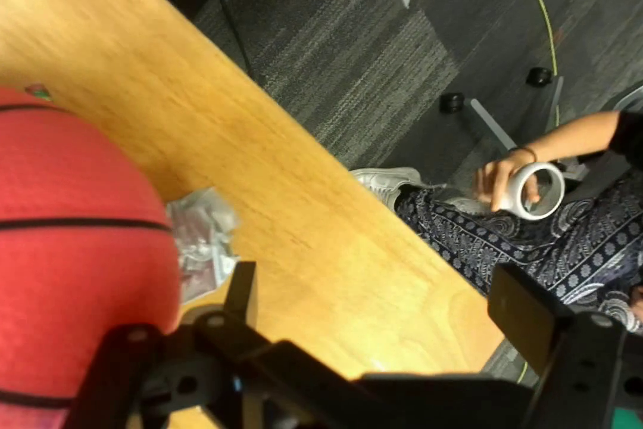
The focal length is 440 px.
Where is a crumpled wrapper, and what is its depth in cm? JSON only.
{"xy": [202, 238], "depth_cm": 19.4}
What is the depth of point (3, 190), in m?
0.098
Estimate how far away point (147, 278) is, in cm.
12.0
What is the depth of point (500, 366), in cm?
191.5
